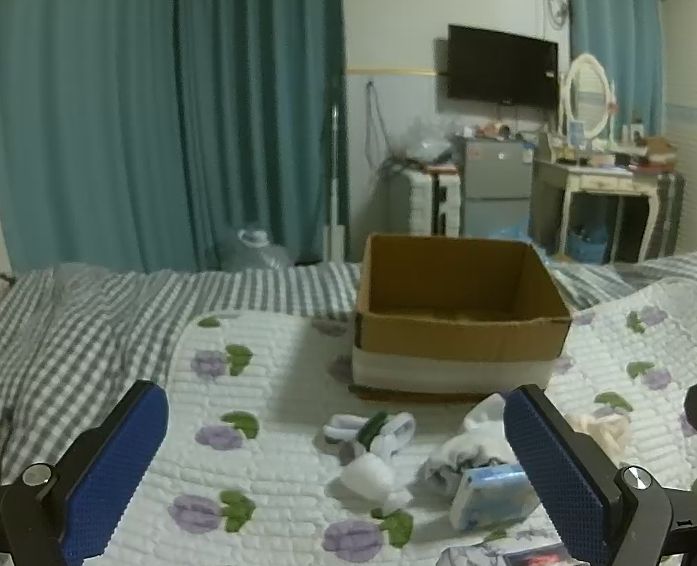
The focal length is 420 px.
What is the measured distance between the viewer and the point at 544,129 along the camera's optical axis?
2.13 meters

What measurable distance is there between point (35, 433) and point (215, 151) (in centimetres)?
206.0

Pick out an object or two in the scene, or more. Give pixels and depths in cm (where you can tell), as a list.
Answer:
- cream cloth (604, 429)
- pale blue tissue pack (488, 497): 24.7 cm
- cardboard box (460, 336): 38.5 cm

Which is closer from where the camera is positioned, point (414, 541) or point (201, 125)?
point (414, 541)

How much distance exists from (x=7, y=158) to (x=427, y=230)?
1.68 metres

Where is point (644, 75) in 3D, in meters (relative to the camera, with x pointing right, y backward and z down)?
(1.934, -1.996, -1.315)

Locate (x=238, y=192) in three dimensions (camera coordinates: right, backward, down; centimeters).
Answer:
(-60.5, -223.9, -49.4)

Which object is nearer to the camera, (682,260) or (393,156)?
(682,260)

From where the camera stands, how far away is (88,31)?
986mm

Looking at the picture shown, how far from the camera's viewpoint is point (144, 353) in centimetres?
47.3

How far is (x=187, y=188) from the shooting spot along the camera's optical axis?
6.980 feet

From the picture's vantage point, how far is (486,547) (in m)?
0.22

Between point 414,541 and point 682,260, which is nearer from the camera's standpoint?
point 414,541

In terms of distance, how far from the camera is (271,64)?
199.5cm

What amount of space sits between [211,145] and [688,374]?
224.1 cm

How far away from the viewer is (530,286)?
0.49 metres

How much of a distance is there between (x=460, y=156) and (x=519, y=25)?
3.144 ft

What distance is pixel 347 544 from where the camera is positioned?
0.27 meters
